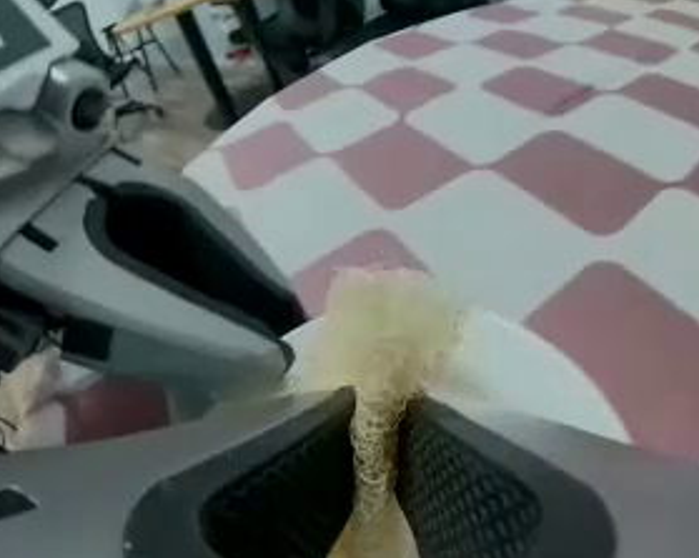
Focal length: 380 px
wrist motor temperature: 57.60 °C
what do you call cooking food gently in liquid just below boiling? Simmering
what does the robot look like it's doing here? Scrubbing a plate
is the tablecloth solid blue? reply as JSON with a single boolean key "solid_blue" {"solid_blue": false}
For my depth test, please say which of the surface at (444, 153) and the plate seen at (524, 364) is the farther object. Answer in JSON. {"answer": "surface at (444, 153)"}
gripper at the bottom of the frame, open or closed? It's closed, pinching a pale yellow mesh.
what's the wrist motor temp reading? The wrist motor temperature reads 57.60 °C.
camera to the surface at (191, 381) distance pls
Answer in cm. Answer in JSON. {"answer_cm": 12.9}
